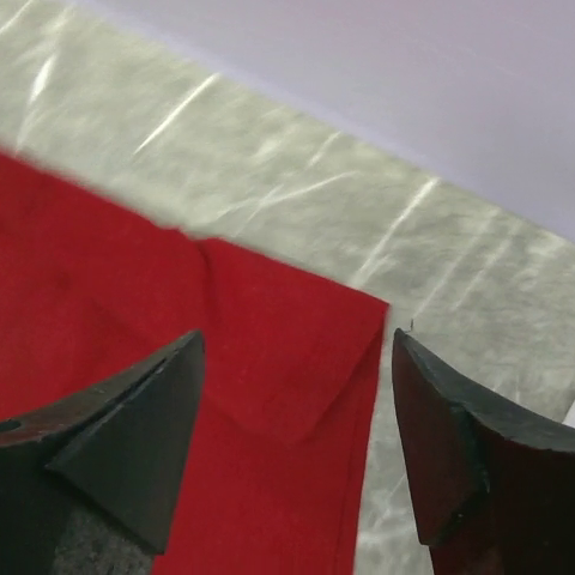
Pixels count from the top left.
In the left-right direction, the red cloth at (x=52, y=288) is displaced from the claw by 14 cm left.
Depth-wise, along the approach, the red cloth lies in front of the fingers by 8 cm.
